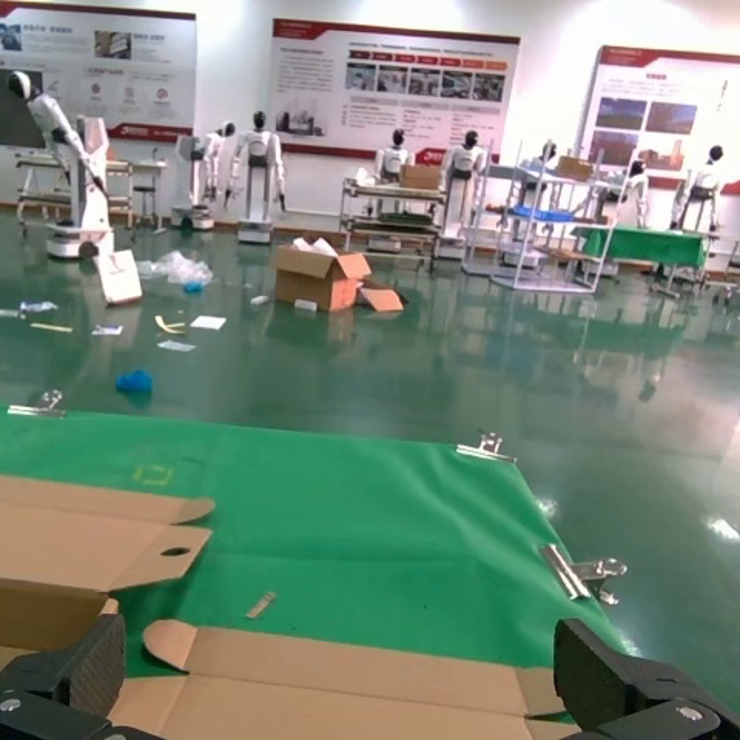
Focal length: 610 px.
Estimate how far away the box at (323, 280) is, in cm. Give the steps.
Actual size ≈ 60.4 cm
Endpoints: (276, 276), (356, 283)
Size in pixels = √((356 - 276)² + (283 - 276)²) = 80 px
Distance from the camera = focal length × actual size / size in pixels = 610 × 60.4 / 80 = 460.6 cm
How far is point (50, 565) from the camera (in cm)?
45.5
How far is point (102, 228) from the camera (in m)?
5.391
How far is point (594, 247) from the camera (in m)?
5.430
